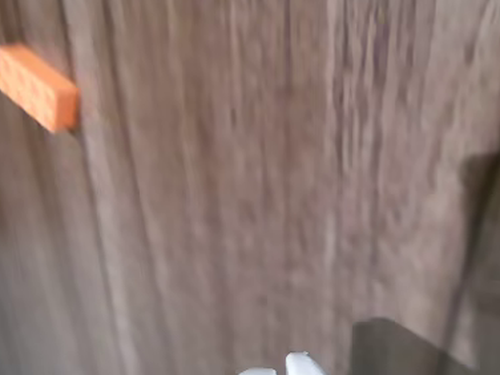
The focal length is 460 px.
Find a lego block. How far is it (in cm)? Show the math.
Location: (36, 89)
Endpoints: (20, 107), (53, 67)
Size in the image = √((53 - 20)² + (107 - 67)²) = 52 px
Actual size ≈ 2.0 cm
Distance from the camera = focal length · actual size / size in the image = 460 · 2.0 / 52 = 17.7 cm
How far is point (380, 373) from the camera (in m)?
0.131
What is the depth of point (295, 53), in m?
0.114
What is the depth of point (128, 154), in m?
0.167
